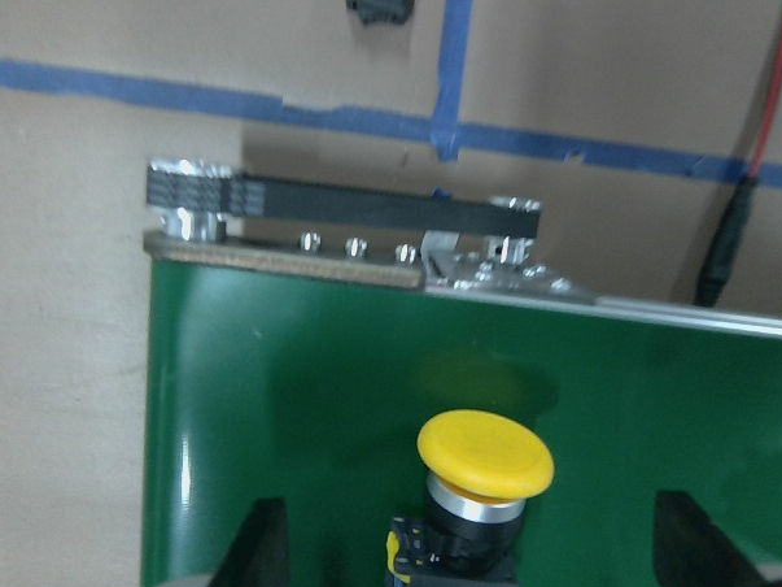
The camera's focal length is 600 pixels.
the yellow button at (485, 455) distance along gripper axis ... 10 mm
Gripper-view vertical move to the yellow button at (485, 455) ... Up
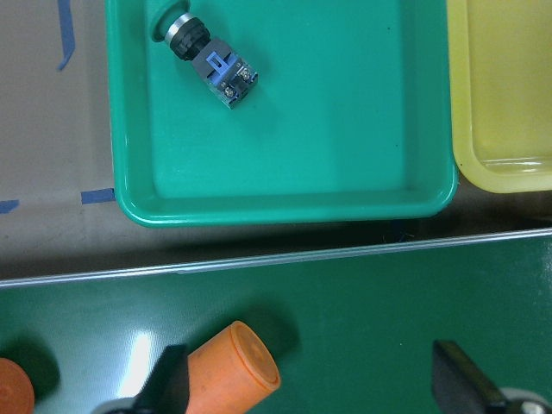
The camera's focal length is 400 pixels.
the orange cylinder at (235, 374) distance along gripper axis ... 62 mm
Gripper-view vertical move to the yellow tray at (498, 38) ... Up
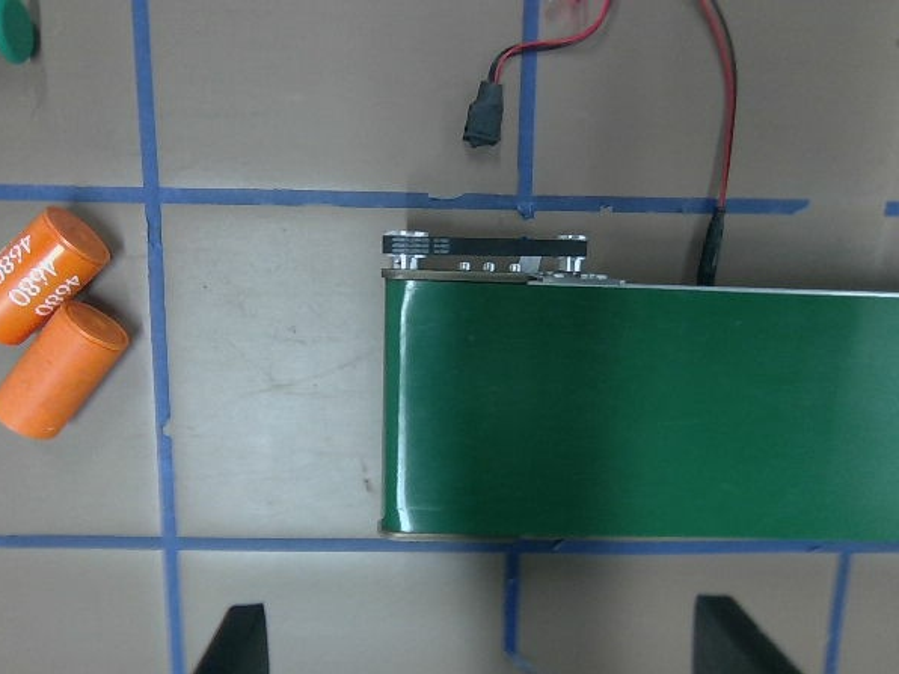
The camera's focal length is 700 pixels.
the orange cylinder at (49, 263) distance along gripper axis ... 265 mm
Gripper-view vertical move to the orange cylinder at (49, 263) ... Up
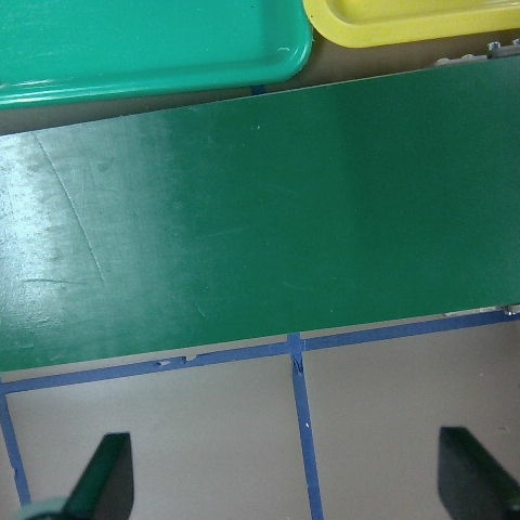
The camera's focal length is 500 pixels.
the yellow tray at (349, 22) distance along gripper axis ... 197 mm
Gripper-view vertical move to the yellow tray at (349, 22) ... Up
